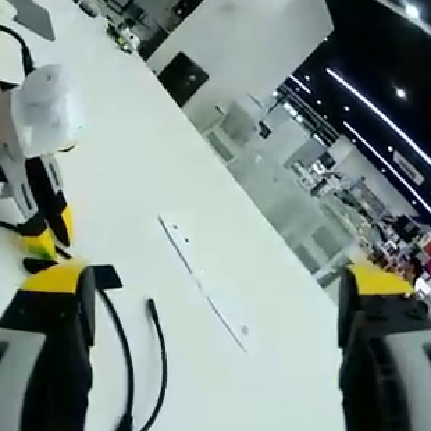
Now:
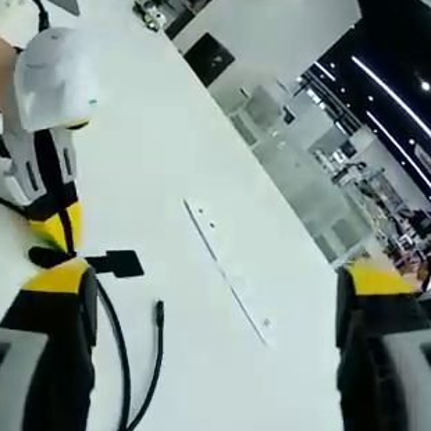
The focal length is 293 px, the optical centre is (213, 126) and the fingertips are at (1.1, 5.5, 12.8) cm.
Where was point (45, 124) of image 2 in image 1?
[43, 151]
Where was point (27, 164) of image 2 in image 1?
[21, 186]
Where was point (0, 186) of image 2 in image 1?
out of view
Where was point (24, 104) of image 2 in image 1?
[24, 136]
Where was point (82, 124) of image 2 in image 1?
[71, 147]
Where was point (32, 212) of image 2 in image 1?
[27, 228]
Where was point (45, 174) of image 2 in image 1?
[36, 193]
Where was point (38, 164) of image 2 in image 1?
[29, 184]
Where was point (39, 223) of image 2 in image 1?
[33, 238]
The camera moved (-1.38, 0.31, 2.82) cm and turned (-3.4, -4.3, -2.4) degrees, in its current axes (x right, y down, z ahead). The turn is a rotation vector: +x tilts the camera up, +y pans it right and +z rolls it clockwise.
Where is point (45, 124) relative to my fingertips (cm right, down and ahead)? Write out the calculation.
Same point in image 1: (43, 151)
Lens distortion: too large to triangulate
Estimated depth ≈ 19.2 cm
Right of the camera ≈ -12.5 cm
Down from the camera ≈ -0.2 cm
From the fingertips = (right, down, depth) - fingertips = (-12.5, -0.2, 19.2) - (1.1, 5.5, 12.8) = (-13.6, -5.7, 6.4) cm
Is that point where the fingertips would close? no
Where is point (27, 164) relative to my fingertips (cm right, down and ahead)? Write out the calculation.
Same point in image 1: (21, 186)
Lens distortion: too large to triangulate
Estimated depth ≈ 20.7 cm
Right of the camera ≈ -15.5 cm
Down from the camera ≈ 3.2 cm
From the fingertips = (right, down, depth) - fingertips = (-15.5, 3.2, 20.7) - (1.1, 5.5, 12.8) = (-16.6, -2.3, 7.9) cm
Is that point where the fingertips would close? no
